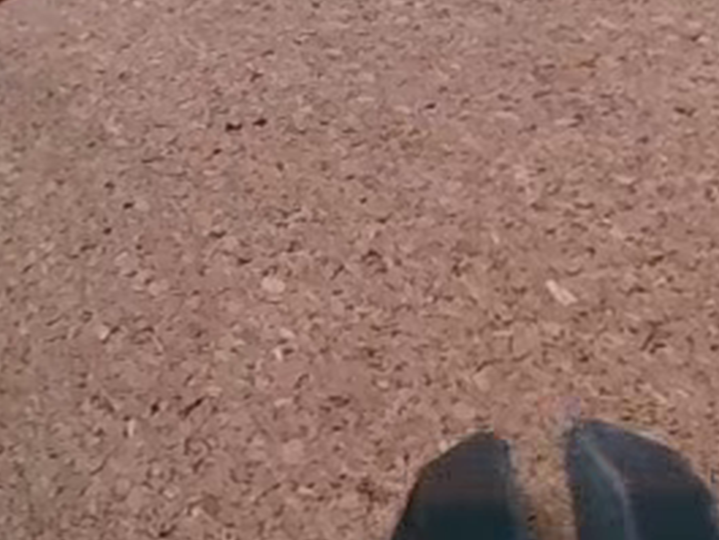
Input: Going by depth from the camera, is the spot at <606, 69> the nearer one relative to the spot at <516, 400>?
A) No
B) Yes
Output: A) No
Input: Which is nearer to us in this shot, the spot at <177, 191> or the spot at <663, 362>?
A) the spot at <663, 362>
B) the spot at <177, 191>
Output: A) the spot at <663, 362>
Input: Measure the spot at <177, 191> to the spot at <663, 362>, straight line.
A) 3 centimeters
B) 4 centimeters
C) 7 centimeters
D) 12 centimeters
Output: C) 7 centimeters
Input: Next: the spot at <709, 430> or the spot at <313, 23>, which is closer to the camera?
A) the spot at <709, 430>
B) the spot at <313, 23>
Output: A) the spot at <709, 430>
Input: Is the spot at <421, 126> out past 31 centimeters from the camera?
A) No
B) Yes
Output: A) No
